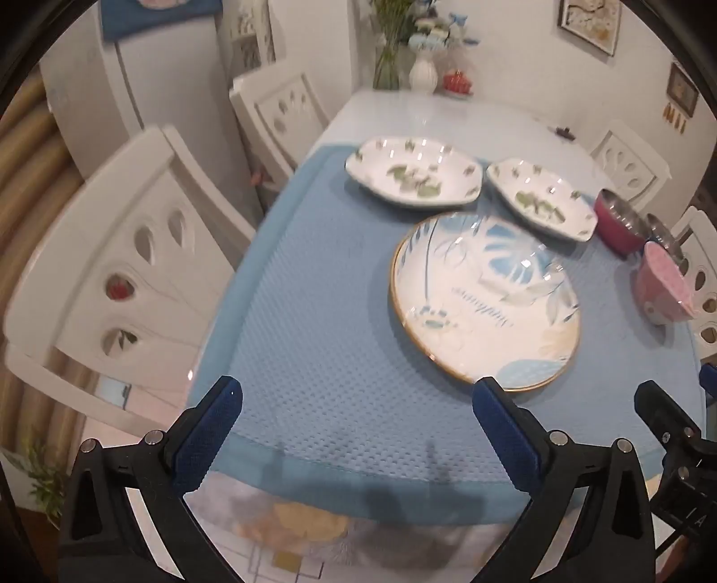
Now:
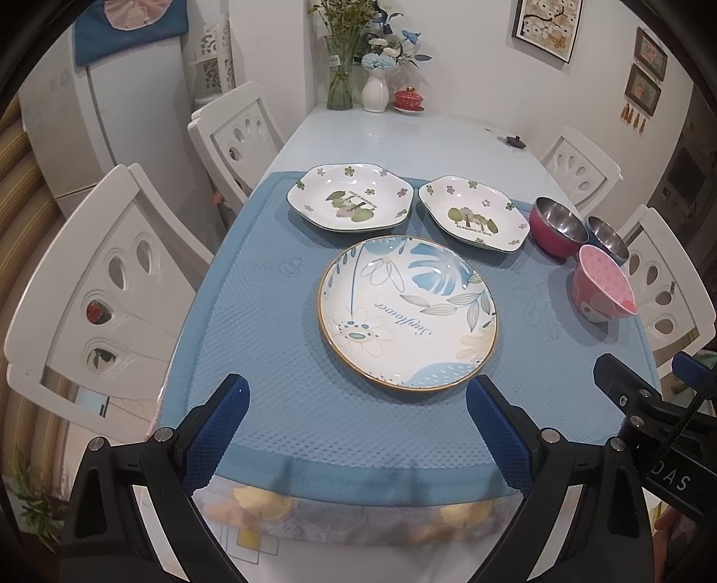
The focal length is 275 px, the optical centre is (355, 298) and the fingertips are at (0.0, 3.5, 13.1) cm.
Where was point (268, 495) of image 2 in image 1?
[316, 514]
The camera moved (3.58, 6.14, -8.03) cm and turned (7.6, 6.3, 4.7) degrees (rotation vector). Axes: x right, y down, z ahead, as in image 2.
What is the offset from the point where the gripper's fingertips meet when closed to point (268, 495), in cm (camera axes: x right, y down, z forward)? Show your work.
Match in image 1: (316, 514)
Lens distortion: too large to triangulate
Estimated depth ≈ 18.7 cm
Right of the camera ≈ -7.7 cm
Down from the camera ≈ 17.3 cm
Offset = (right, down, depth) - fingertips = (-7.7, 17.3, 18.7) - (0.0, 3.5, 13.1) = (-7.7, 13.8, 5.6) cm
Would closing now pinch that exact spot? no
